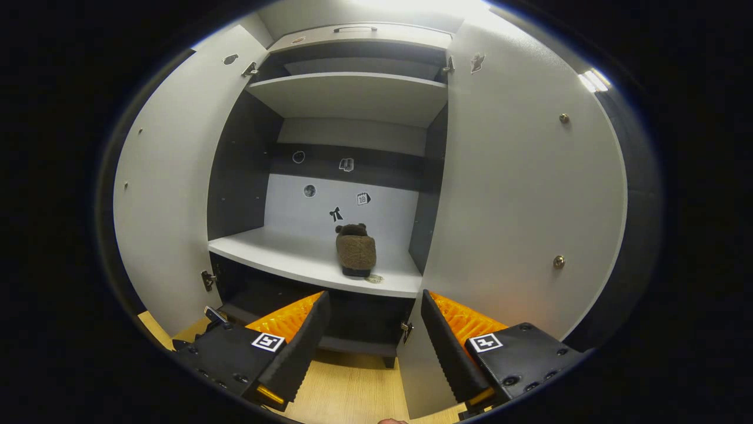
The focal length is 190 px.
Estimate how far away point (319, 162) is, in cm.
54.7
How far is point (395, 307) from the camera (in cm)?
49.2
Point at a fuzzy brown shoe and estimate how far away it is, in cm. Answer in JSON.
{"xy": [356, 246], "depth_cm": 33.4}
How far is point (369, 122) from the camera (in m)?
0.530
